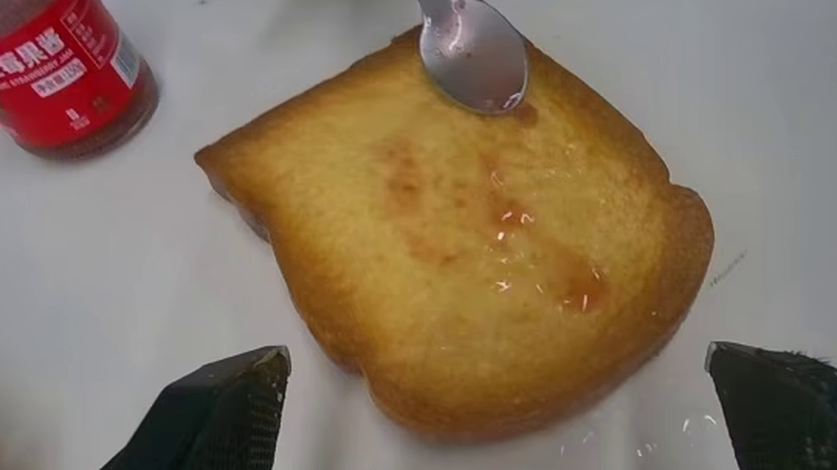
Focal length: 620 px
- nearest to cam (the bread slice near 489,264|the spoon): The bread slice
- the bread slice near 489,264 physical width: 4.1 inches
